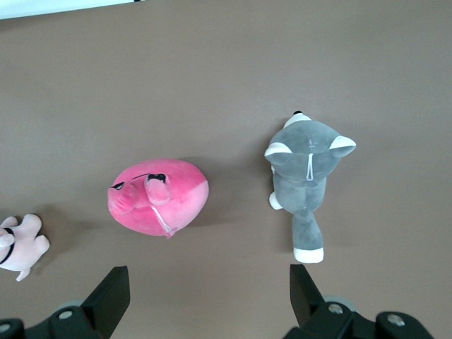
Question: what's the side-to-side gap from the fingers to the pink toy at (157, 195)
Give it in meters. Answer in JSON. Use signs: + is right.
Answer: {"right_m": -0.092}

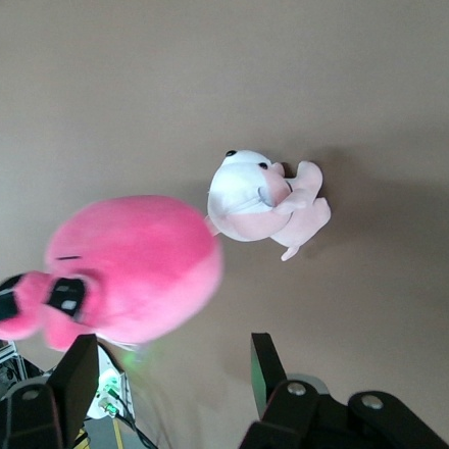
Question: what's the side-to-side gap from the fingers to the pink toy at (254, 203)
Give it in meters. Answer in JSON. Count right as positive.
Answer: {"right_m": 0.076}

